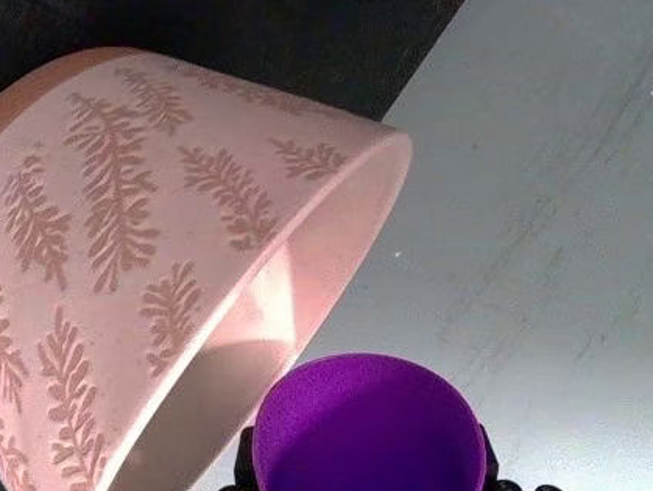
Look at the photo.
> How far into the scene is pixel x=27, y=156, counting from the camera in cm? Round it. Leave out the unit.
12
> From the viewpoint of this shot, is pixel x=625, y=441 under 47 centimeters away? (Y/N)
N
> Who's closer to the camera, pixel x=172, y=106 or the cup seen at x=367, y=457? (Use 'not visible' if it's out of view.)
pixel x=172, y=106
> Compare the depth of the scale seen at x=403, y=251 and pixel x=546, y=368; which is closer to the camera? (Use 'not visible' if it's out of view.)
not visible
